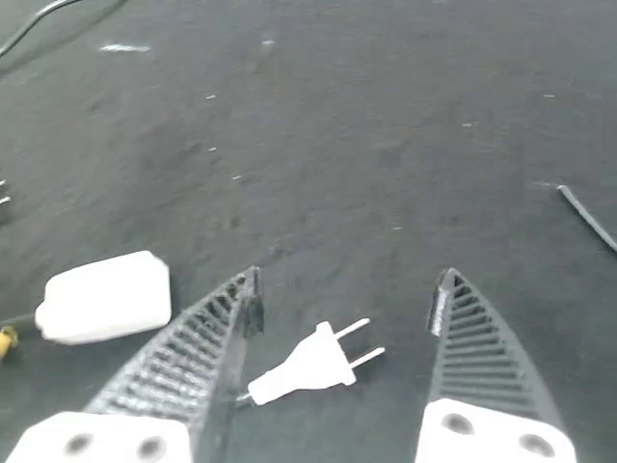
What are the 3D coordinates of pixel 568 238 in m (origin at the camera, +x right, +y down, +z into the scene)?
(0.115, 0.006, 0.191)

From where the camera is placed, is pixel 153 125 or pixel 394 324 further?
pixel 153 125

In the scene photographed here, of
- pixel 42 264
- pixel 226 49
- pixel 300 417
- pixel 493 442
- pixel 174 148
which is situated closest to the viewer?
pixel 493 442

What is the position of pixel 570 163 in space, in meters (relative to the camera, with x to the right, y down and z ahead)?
(0.127, -0.029, 0.209)

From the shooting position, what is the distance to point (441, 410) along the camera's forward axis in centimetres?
7.8

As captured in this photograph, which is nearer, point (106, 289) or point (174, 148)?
point (106, 289)

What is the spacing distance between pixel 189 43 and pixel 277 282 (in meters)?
0.18

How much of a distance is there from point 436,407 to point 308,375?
100mm

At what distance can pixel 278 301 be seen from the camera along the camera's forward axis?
0.19 metres

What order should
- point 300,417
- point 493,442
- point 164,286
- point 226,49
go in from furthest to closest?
point 226,49
point 164,286
point 300,417
point 493,442

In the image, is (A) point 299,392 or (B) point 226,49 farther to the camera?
(B) point 226,49

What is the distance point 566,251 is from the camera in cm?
18.8

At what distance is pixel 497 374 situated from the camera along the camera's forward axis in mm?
91

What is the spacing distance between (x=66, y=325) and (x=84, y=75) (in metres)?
0.17

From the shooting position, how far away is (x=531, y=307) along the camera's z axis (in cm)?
17.9

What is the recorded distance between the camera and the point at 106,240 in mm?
220

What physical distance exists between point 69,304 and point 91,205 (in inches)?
2.46

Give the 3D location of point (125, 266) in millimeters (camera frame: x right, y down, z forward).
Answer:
(-79, 18, 195)

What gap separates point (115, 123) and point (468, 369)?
0.24m

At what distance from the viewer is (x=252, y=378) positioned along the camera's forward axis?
0.18m

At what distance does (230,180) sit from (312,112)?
0.06 m

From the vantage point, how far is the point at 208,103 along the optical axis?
258 millimetres

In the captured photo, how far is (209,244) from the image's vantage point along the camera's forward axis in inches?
8.36
